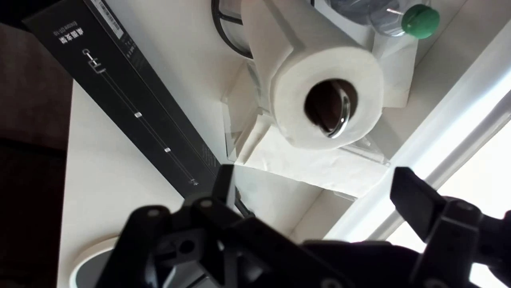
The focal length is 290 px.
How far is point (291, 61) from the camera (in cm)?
20.0
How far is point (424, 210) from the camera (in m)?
0.129
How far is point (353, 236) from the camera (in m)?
0.744
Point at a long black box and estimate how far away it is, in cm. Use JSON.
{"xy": [77, 27], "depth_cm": 39.8}
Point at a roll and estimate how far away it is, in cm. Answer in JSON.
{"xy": [311, 60], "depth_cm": 19.8}
